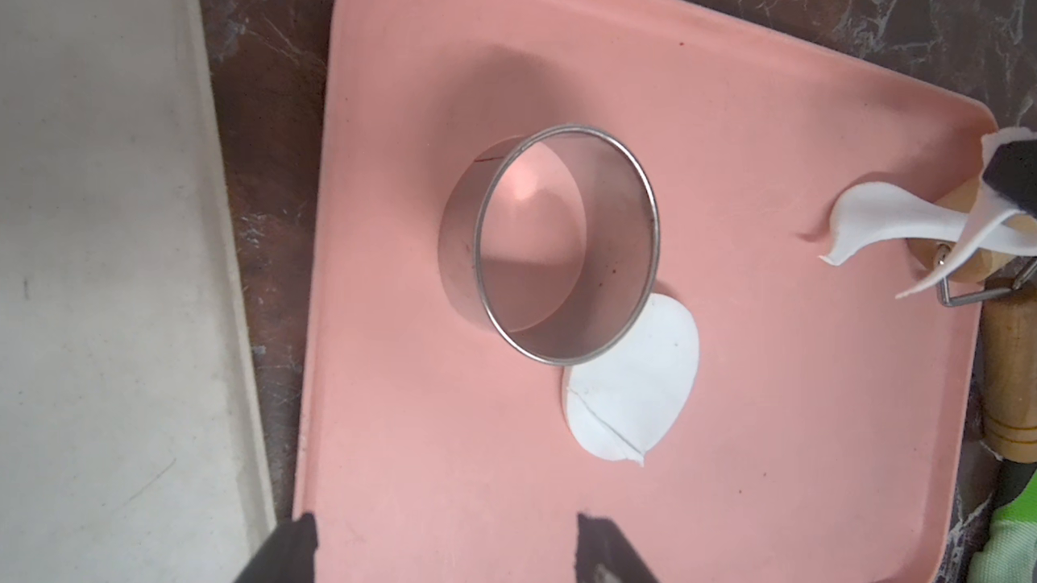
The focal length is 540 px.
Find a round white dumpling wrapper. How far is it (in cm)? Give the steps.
Pixel: (627, 390)
Endpoints: (581, 444), (689, 311)
Size in the image = sqrt((689 - 581)**2 + (444 - 311)**2) = 171 px
Physical size ~ 6.9 cm
Distance from the camera = focal length * physical size / size in the image = 540 * 6.9 / 171 = 21.8 cm
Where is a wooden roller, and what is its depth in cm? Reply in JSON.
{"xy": [1014, 320], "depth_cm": 30.2}
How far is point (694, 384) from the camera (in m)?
0.234
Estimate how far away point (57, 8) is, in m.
0.142
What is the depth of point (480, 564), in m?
0.208
